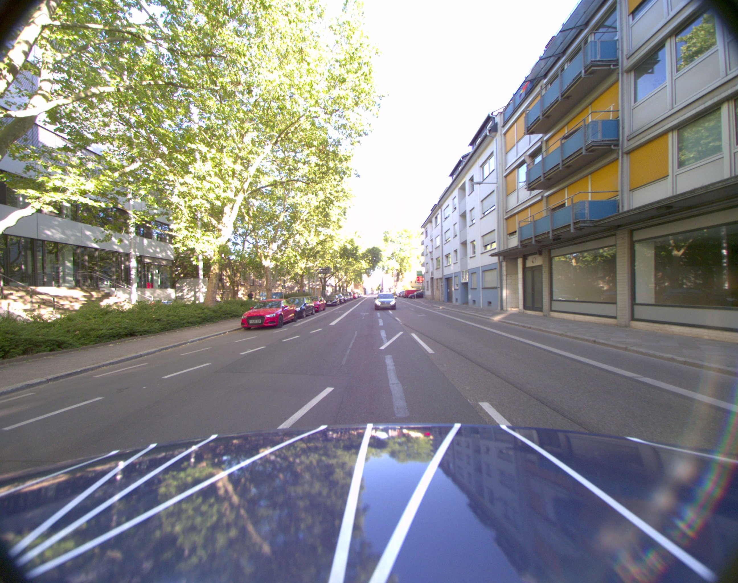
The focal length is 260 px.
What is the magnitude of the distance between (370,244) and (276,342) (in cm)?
4536

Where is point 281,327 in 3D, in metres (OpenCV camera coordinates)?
(-4.32, 1.60, 12.60)

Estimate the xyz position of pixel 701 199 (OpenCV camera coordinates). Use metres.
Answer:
(7.73, -2.21, 6.05)

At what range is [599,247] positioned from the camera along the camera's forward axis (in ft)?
32.9

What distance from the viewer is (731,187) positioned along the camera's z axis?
18.3ft

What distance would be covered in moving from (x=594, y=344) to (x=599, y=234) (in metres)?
4.88

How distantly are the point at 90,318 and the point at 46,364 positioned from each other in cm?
289

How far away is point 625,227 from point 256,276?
48.6 m

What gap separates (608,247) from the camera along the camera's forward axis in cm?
966

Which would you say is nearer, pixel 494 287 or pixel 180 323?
pixel 180 323

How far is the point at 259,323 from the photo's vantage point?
38.4ft

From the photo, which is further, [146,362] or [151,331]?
[151,331]

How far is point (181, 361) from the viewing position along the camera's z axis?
23.4 ft

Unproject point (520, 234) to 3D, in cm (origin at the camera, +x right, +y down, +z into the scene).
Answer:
(733, -290, 1264)

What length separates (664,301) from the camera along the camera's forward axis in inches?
501

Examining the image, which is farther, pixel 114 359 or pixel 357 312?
pixel 357 312

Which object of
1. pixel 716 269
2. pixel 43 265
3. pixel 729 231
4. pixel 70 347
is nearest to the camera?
pixel 729 231

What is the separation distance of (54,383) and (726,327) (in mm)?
15605

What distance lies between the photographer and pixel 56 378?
5.69 meters

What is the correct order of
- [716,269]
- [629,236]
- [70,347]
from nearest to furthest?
[70,347], [629,236], [716,269]

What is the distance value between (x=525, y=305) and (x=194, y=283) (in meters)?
40.6

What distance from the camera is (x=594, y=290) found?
12750 millimetres

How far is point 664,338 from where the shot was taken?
7.69 m
